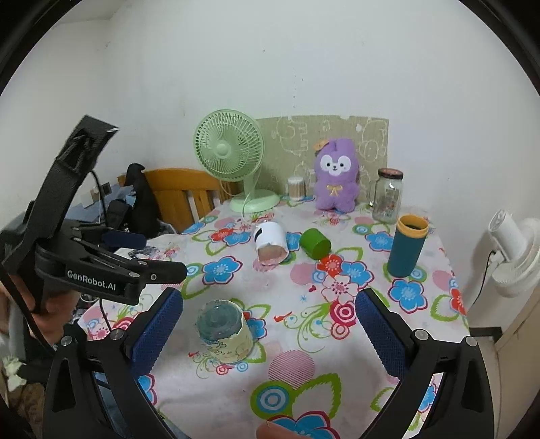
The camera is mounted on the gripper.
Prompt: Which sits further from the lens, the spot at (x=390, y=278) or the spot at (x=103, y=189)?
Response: The spot at (x=103, y=189)

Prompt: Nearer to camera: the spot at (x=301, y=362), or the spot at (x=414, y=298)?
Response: The spot at (x=301, y=362)

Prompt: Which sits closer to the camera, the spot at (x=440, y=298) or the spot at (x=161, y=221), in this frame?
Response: The spot at (x=440, y=298)

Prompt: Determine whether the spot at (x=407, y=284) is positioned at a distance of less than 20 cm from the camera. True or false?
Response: False

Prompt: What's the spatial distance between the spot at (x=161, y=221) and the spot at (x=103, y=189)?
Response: About 56.0 cm

